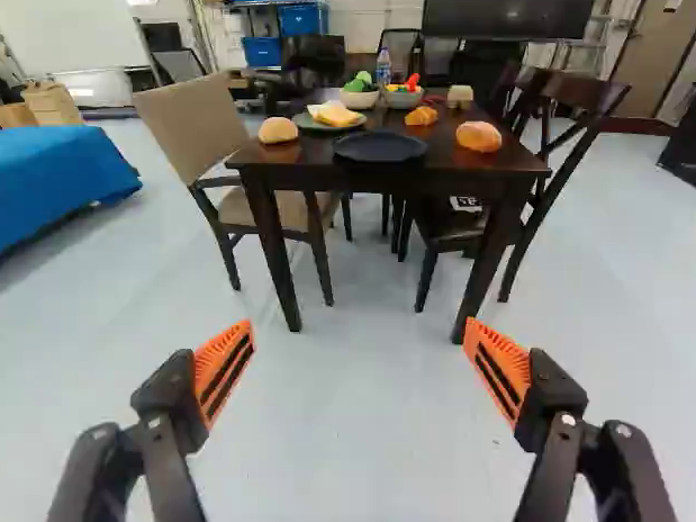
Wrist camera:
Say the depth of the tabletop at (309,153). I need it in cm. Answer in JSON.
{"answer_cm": 68.1}
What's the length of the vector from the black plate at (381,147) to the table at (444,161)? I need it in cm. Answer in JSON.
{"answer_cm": 16.7}
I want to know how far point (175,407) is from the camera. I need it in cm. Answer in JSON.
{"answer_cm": 10.9}
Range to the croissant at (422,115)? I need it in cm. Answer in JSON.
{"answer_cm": 87.3}
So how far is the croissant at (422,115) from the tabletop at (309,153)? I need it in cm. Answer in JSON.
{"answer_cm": 43.4}
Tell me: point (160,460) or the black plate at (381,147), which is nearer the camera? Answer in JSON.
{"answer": "point (160,460)"}
